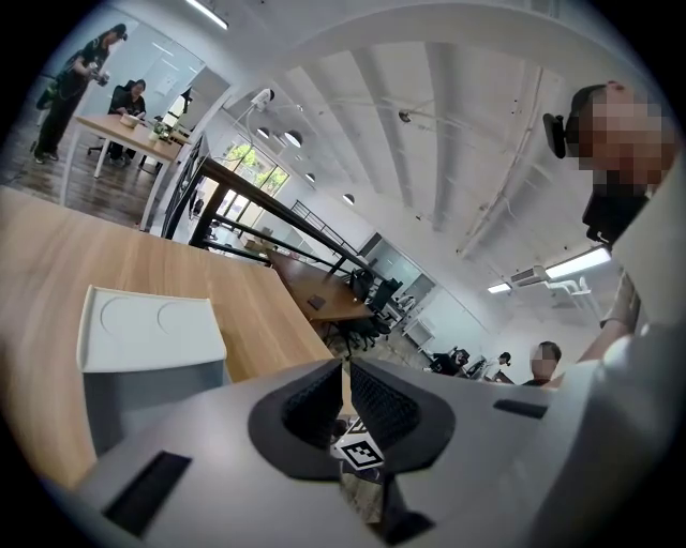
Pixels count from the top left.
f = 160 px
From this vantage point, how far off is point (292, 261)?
~1146 mm
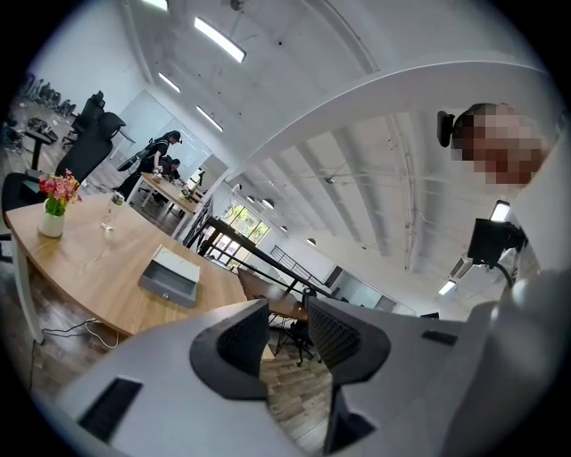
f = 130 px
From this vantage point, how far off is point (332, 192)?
~4248 mm
